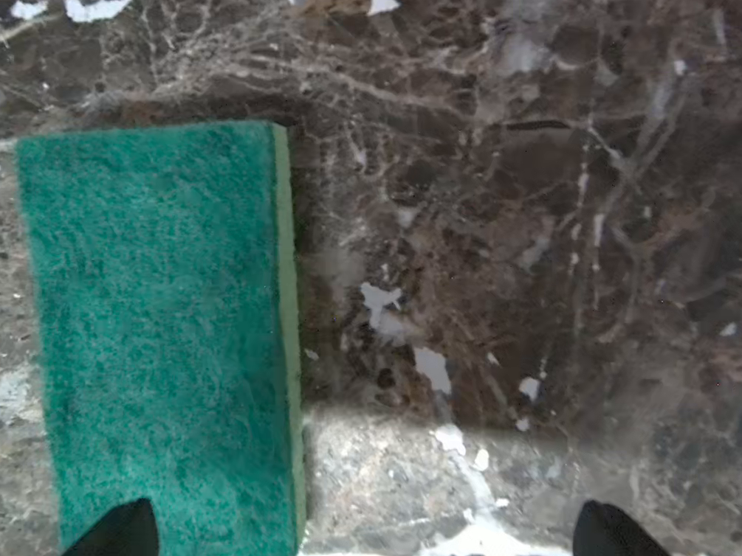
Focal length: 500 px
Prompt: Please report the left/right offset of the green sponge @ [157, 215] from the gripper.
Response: Looks like 6 centimetres to the left.

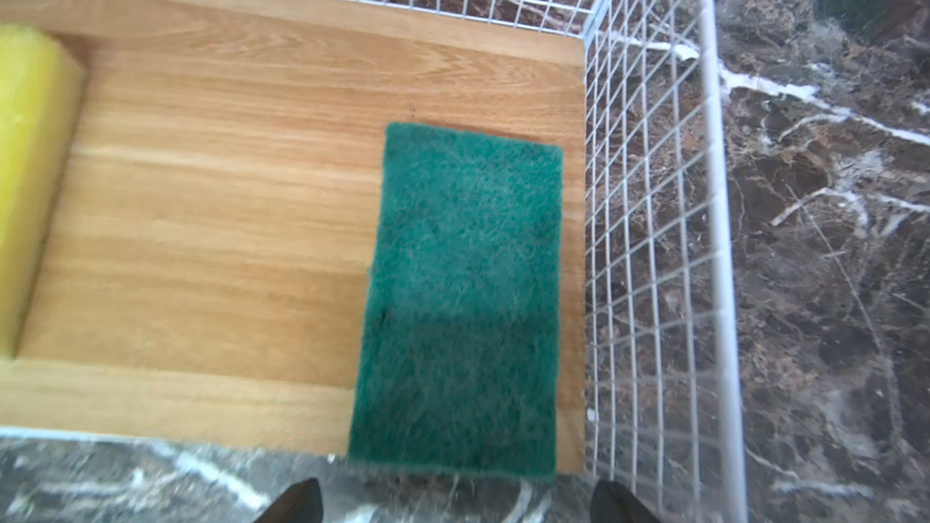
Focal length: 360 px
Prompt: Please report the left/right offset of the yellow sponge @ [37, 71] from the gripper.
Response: Looks like 16 centimetres to the left.

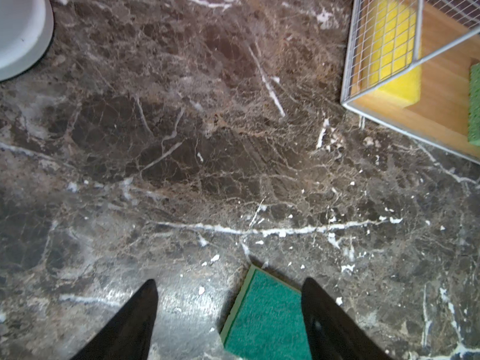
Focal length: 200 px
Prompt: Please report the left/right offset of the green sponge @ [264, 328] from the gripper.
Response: Looks like 3 centimetres to the right.

